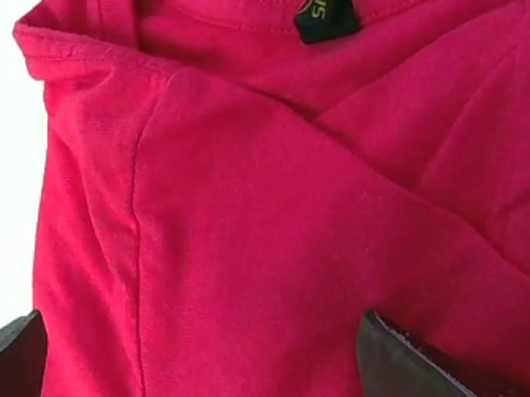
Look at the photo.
compared to the small dark neck label, the red cloth at column 484, row 168 is more to the right in this shot.
Toward the small dark neck label, the red cloth at column 484, row 168 must move in the image in this vertical direction: up.
